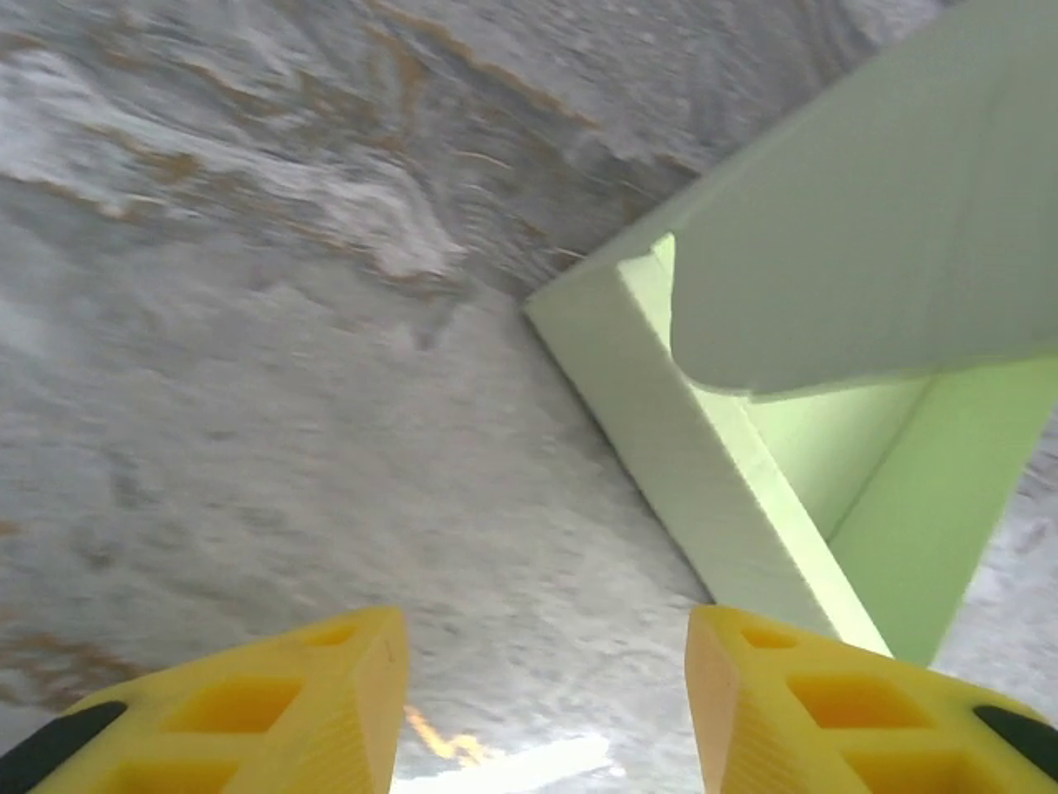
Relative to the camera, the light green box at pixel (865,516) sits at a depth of 178 millimetres.
